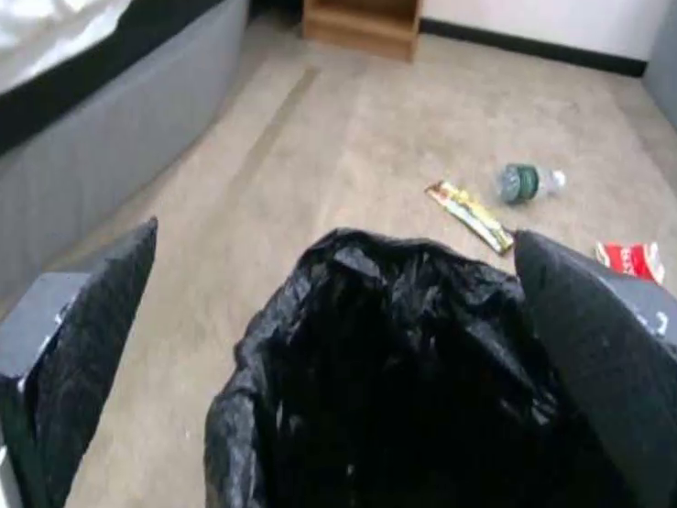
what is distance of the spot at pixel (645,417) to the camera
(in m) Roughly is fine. about 0.09m
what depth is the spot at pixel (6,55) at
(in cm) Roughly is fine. about 44cm
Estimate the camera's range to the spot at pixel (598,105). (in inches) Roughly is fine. about 58in
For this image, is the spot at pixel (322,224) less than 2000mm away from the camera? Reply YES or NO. YES
